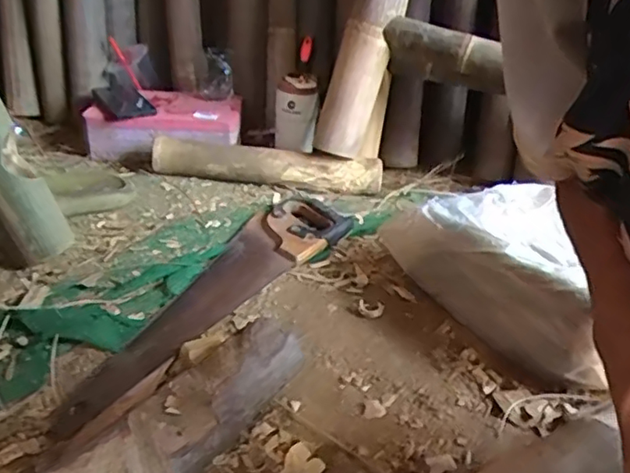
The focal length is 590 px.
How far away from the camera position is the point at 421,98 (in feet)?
3.730

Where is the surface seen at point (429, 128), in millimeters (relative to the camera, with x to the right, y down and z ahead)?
(222, -209, 1154)

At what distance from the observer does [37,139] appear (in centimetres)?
109.8

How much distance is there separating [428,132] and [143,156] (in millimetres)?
539

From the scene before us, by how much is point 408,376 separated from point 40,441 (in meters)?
0.351

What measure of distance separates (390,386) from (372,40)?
581 mm

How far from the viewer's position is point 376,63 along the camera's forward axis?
0.963 m

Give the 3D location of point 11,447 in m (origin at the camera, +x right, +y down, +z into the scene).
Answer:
(-0.249, 0.173, 0.488)

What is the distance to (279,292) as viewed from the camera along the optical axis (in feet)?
2.423

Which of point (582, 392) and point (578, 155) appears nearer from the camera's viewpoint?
point (578, 155)

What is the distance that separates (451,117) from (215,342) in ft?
2.396

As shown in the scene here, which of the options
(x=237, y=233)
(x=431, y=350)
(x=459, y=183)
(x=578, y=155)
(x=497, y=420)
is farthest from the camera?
(x=459, y=183)

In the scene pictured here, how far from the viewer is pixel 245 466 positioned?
501mm

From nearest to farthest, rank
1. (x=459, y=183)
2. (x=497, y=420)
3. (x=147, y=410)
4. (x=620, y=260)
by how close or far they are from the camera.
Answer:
(x=620, y=260) → (x=147, y=410) → (x=497, y=420) → (x=459, y=183)

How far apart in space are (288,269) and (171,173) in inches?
13.92

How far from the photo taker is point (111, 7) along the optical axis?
1.271 meters

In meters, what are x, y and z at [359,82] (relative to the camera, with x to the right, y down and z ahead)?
(0.073, -0.250, 0.967)

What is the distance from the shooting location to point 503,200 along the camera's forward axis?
76.0 centimetres

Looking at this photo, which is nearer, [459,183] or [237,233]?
[237,233]

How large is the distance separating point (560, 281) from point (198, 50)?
938 millimetres

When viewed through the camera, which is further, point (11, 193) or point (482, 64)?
point (482, 64)

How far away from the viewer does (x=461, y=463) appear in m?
0.524

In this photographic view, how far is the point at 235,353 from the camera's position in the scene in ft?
1.736
